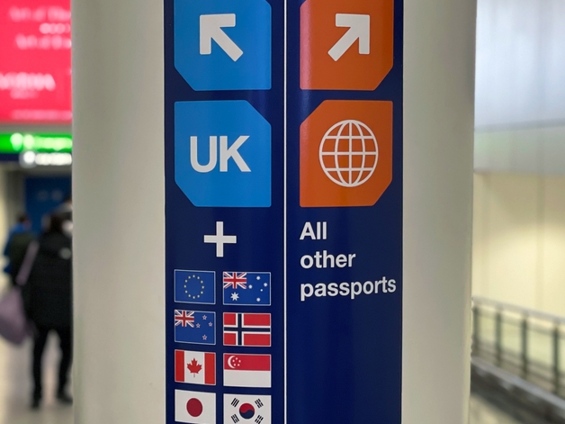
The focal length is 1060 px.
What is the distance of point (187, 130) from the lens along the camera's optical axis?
2.49 m

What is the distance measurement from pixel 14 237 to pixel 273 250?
10914 millimetres

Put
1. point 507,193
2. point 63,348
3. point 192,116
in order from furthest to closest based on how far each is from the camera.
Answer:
point 507,193, point 63,348, point 192,116

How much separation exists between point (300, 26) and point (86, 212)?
28.6 inches

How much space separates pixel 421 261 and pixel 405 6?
616 millimetres

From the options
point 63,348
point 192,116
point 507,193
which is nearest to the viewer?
point 192,116

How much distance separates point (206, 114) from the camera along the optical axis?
247 cm

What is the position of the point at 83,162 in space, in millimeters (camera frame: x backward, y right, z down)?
(-2688, -508, -126)

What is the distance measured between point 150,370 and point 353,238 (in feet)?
1.95

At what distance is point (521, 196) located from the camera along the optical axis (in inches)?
681

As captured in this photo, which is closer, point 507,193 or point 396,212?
point 396,212

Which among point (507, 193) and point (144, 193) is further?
point (507, 193)

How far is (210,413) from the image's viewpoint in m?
2.52

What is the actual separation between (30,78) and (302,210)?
15.8 metres

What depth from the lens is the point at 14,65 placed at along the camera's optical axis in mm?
17518

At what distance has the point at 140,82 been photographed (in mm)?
2535

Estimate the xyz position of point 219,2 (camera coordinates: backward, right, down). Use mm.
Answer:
(-2455, -147, -483)

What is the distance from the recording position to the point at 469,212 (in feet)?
8.95

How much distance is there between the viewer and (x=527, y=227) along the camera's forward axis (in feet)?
56.6

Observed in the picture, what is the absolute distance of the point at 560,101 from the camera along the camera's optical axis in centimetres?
1339

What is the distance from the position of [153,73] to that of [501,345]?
37.4ft

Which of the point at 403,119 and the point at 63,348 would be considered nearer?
the point at 403,119

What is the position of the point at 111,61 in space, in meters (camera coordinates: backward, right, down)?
(-2.58, -0.42, -0.37)
